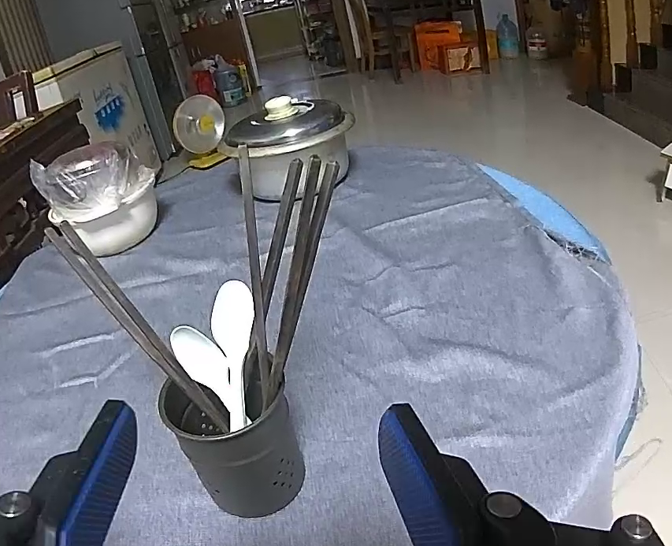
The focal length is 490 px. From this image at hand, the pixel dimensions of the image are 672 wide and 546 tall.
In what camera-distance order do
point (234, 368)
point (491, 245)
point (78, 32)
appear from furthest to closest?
point (78, 32)
point (491, 245)
point (234, 368)

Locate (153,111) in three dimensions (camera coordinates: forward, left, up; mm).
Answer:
(2790, 1127, 1037)

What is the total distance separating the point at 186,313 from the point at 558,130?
263.2 centimetres

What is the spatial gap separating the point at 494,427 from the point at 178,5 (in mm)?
4930

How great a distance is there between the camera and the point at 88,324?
533 millimetres

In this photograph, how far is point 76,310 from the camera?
0.56 meters

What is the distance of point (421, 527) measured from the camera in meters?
0.08

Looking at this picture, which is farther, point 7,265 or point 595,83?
point 595,83

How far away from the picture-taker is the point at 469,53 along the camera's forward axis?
12.799 ft

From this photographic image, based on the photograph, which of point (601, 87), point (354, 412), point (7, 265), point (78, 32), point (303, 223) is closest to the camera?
point (303, 223)

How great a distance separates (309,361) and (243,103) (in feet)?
13.46

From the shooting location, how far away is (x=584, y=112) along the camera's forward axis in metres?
2.74

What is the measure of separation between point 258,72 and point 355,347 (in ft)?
16.34

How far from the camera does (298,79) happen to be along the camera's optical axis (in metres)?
4.57

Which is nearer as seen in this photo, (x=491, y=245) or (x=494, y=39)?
(x=491, y=245)

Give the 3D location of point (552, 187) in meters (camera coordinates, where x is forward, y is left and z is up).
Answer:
(1.950, -0.958, 0.366)

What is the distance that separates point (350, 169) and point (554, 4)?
2770mm

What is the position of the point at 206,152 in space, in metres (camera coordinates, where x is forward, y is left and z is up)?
(2.760, 0.757, 0.726)

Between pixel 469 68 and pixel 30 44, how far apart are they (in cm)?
352.8

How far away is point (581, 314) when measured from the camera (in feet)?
1.40

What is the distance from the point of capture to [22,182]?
2.553 ft

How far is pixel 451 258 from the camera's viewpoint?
53.9cm

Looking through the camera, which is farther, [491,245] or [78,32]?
[78,32]
